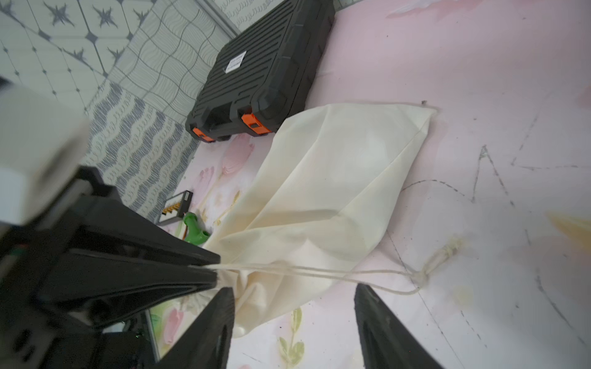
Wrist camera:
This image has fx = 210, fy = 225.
The floral table located at (479, 79) is at a depth of 20.9 centimetres.
The black case located at (271, 57) is at a depth of 35.9 centimetres.
The soil bag located at (335, 179) is at a depth of 21.2 centimetres.
Pixel (509, 203) is at a depth of 16.1 centimetres.
Pixel (470, 251) is at a depth of 16.5 centimetres.
Pixel (123, 271) is at a depth of 11.2 centimetres.
Pixel (267, 335) and pixel (361, 202) differ in depth, and the closer of them is pixel (361, 202).
